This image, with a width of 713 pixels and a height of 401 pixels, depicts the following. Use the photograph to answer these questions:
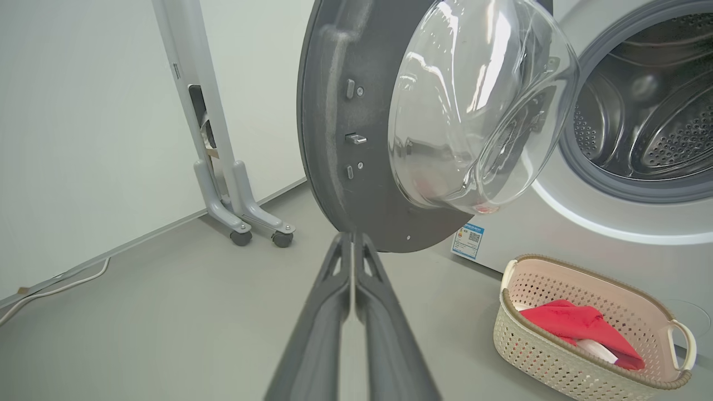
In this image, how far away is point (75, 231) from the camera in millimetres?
654

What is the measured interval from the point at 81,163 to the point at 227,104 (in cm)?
36.7

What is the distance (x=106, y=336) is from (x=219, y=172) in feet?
1.57

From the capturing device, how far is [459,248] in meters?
0.74

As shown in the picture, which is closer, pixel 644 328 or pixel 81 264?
pixel 644 328

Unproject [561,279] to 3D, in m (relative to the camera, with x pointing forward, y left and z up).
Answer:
(0.570, -0.436, -0.177)

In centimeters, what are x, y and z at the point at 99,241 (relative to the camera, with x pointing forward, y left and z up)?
(70.1, 67.8, -12.1)

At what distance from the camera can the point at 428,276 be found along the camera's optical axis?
0.71m

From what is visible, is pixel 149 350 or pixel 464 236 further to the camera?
pixel 464 236

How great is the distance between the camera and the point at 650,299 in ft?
1.56

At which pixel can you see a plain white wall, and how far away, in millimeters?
(84, 112), 596 millimeters

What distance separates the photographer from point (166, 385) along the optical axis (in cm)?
48.1

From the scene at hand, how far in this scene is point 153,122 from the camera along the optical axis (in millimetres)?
708

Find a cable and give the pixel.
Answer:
(79, 282)

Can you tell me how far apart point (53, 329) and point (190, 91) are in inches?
25.15

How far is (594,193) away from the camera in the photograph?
1.678 feet

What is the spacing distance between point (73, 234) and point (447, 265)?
0.96 m

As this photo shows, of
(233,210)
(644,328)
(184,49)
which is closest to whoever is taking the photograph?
(644,328)

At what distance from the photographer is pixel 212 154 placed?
808 millimetres
